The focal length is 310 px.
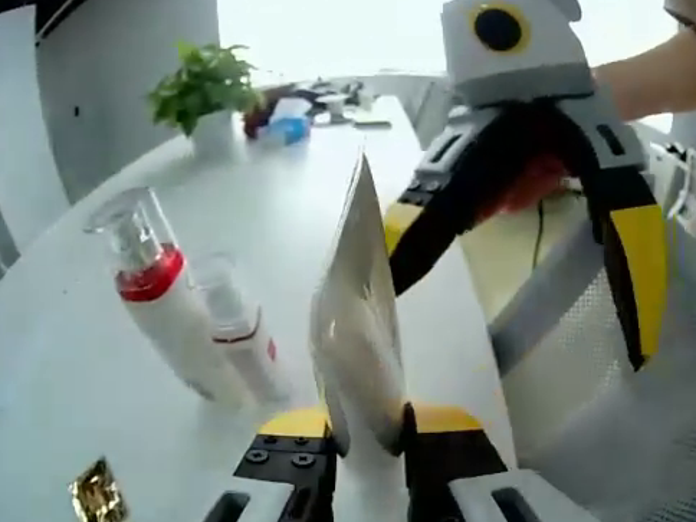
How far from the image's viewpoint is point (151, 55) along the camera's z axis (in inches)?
62.88

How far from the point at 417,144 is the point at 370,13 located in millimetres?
1641

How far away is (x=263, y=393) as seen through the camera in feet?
0.637

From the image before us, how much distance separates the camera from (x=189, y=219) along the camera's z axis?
0.474 m

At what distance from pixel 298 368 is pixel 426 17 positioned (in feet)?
7.419

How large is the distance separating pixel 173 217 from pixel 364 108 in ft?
3.123

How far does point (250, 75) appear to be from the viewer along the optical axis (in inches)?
30.58

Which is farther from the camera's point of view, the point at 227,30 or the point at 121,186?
the point at 227,30

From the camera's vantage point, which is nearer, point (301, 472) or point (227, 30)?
point (301, 472)

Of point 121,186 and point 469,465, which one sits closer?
point 469,465

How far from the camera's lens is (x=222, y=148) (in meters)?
0.816

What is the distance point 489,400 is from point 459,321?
82 millimetres

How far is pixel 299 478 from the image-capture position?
6.5 cm

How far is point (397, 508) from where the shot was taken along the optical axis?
140 millimetres

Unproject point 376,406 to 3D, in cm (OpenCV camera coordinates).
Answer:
(0.7, 3.9, 7.6)

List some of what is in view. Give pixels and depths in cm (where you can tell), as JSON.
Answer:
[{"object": "flat white sachet", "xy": [355, 317]}, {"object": "white worktop", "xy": [39, 381]}, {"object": "potted plant", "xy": [203, 89], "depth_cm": 67.1}, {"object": "small gold wrapper", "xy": [97, 496]}, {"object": "red band", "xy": [151, 276]}]

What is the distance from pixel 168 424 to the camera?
0.623ft

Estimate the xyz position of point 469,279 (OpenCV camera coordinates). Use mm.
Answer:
(126, 19, 299)
